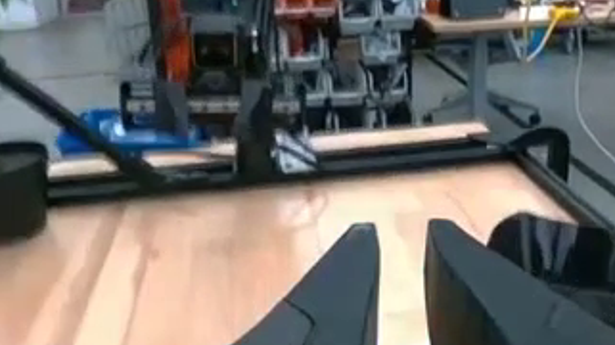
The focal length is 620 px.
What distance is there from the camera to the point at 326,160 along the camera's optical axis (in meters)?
0.895

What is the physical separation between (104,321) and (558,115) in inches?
138.19

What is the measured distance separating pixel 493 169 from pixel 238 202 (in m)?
0.361

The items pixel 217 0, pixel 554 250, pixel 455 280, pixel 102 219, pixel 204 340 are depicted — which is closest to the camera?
pixel 455 280

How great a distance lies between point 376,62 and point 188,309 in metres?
2.010

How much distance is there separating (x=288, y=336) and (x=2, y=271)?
2.352 feet

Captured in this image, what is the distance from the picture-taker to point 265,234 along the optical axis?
74.0cm

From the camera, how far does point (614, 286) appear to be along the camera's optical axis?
1.026ft

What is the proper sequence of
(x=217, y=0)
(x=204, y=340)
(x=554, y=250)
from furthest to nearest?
1. (x=217, y=0)
2. (x=204, y=340)
3. (x=554, y=250)

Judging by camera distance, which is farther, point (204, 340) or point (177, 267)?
point (177, 267)

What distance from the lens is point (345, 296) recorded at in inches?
2.97

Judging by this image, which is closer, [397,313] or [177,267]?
[397,313]

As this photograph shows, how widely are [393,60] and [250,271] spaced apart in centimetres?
194.7

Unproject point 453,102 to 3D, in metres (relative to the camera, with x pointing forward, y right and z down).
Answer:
(3.596, 0.861, -0.413)

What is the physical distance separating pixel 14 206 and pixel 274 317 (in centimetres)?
75.1

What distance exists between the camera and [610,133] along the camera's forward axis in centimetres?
334.4

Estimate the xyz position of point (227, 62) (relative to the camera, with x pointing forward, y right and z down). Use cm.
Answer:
(62.5, -8.1, -11.2)

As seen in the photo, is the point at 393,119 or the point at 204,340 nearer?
the point at 204,340

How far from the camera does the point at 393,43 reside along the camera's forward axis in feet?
8.073

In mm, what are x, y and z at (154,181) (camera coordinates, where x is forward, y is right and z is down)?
(847, -206, 11)

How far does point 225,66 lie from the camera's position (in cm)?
62.7

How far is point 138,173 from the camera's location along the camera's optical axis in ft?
2.766

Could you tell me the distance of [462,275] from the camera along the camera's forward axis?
0.081 metres
